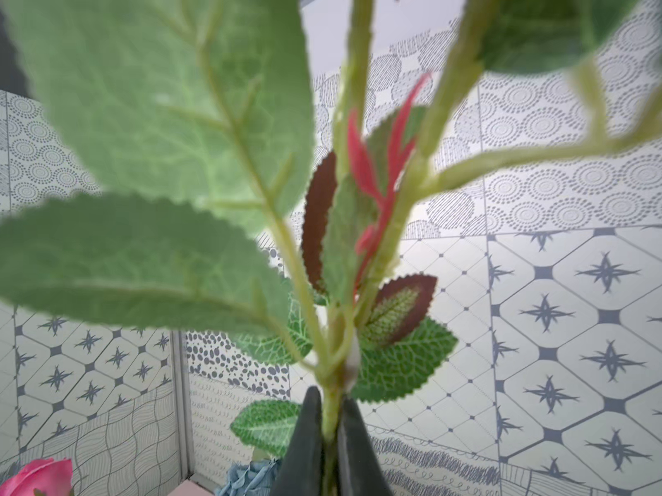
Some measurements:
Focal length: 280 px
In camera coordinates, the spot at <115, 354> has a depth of 686 millimetres.
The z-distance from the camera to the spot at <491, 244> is 448 millimetres.
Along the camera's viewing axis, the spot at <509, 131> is 426 millimetres out.
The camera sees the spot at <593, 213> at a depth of 389 millimetres.
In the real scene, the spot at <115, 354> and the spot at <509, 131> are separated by 948 millimetres, point to point.
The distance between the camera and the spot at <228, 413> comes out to 752 millimetres.
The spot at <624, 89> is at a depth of 367 millimetres.
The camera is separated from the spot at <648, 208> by 365 millimetres.
